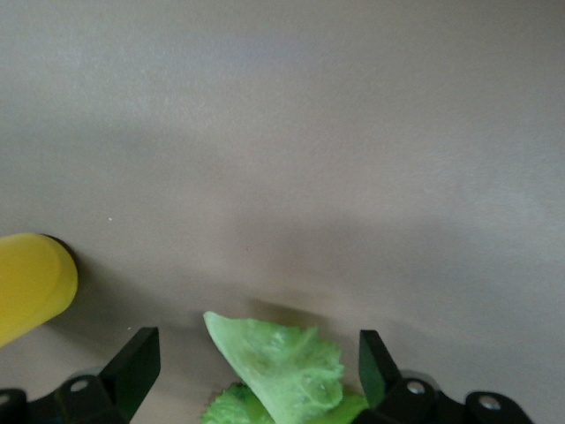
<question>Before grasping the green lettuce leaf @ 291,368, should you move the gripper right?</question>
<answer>Yes</answer>
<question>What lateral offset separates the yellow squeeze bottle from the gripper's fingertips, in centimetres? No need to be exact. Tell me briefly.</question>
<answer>About 10 cm to the left, I think.</answer>
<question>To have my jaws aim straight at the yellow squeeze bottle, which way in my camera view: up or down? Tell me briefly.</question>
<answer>Shift up.</answer>
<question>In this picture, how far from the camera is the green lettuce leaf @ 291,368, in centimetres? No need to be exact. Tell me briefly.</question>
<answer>It's about 15 cm away.</answer>
